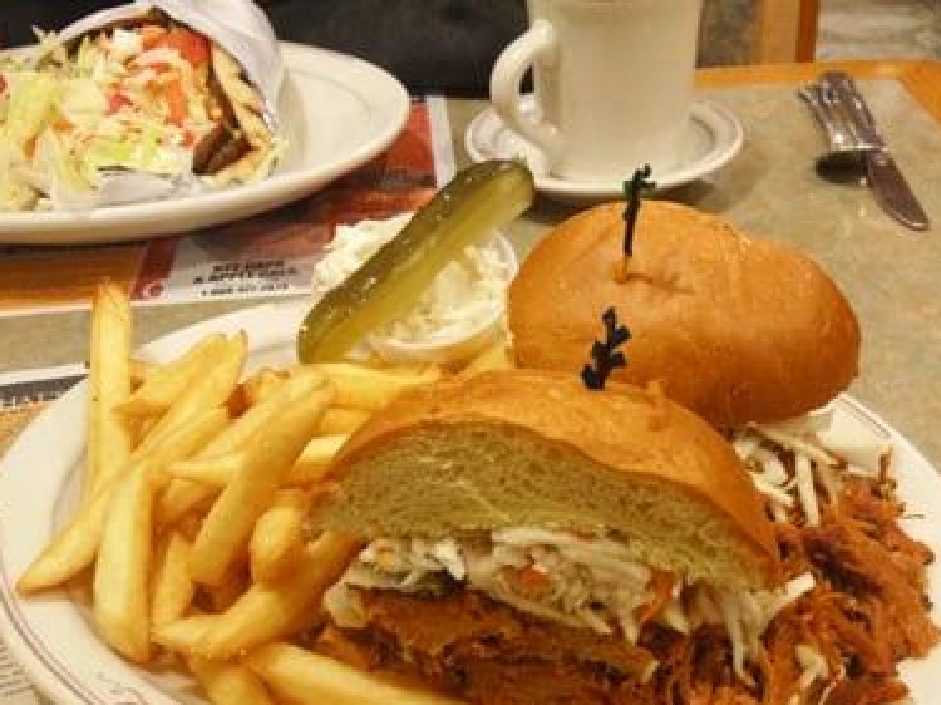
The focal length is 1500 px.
Question: How much farther off is the white saucer located at (x=691, y=164) than the pickle spear located at (x=415, y=257) in mm? Just the number.
Answer: 228

Question: How much farther off is the surface at (x=264, y=74) than the pulled pork sandwich located at (x=616, y=583) in mm? Just the number.
Answer: 370

Question: Give me the depth of the pile of french fries. Use mm. Just the number.
Answer: 435

Question: What's the z-distance of the surface at (x=503, y=495) from the camera in mm? Just the number.
Answer: 394

Question: the depth at the surface at (x=882, y=628) in mm? Just the number.
Answer: 413

Question: Measure how far the white saucer located at (x=691, y=164) and the pulled pork sandwich located at (x=616, y=583) are from each other. Use mm. Just the number.
Answer: 407

Question: Camera-to-surface at (x=3, y=565) range in mm? Just the number.
Answer: 446

Question: Between the pile of french fries located at (x=239, y=540) and the pickle spear located at (x=415, y=257), how far is it in mm? Just the number.
Answer: 139

